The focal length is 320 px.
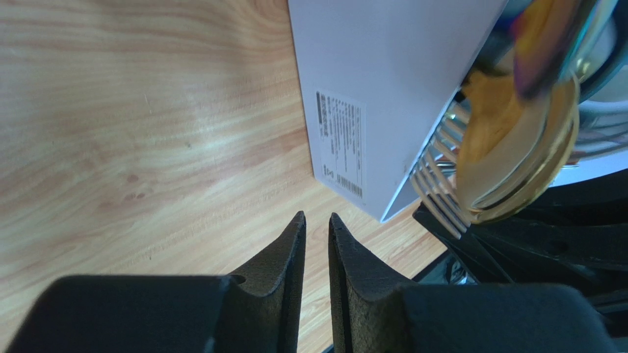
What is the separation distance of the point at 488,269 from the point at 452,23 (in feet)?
0.452

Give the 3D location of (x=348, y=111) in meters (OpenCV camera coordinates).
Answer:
(0.017, -0.040, 0.185)

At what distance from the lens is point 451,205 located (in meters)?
0.175

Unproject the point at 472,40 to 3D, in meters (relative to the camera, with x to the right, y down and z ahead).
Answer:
(0.057, -0.052, 0.118)

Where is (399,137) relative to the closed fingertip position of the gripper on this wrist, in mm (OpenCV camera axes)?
(43, -41, 17)

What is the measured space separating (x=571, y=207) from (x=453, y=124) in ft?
0.244

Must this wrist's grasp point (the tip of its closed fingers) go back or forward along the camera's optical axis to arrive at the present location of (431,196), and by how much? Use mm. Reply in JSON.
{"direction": "forward", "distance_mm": 31}

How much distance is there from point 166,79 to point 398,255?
12.69 inches

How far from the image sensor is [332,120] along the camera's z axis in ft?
0.659

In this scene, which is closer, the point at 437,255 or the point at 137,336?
the point at 137,336

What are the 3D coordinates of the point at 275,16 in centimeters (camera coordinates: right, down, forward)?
(-2.5, -9.6, 18.6)

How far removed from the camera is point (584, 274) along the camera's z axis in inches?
5.61

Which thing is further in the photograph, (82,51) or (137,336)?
(82,51)

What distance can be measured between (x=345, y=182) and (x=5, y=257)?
185mm

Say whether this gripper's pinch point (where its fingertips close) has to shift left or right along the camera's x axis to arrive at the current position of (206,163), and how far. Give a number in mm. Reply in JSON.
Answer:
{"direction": "left", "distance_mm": 67}

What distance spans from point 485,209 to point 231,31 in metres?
0.161

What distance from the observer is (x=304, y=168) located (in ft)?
0.803

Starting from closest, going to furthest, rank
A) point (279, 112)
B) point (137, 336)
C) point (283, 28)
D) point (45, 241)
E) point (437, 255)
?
point (137, 336)
point (45, 241)
point (283, 28)
point (279, 112)
point (437, 255)

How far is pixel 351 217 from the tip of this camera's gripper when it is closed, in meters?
0.158

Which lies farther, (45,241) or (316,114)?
(316,114)

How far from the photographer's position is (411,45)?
0.137 metres

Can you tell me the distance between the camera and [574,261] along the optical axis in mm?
137

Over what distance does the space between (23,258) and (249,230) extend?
123 mm

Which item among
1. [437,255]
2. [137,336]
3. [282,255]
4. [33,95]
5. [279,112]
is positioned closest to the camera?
[137,336]

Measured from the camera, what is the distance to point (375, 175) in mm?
195

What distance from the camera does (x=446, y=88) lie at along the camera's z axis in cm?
13.5

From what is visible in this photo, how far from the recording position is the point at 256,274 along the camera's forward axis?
0.078 meters
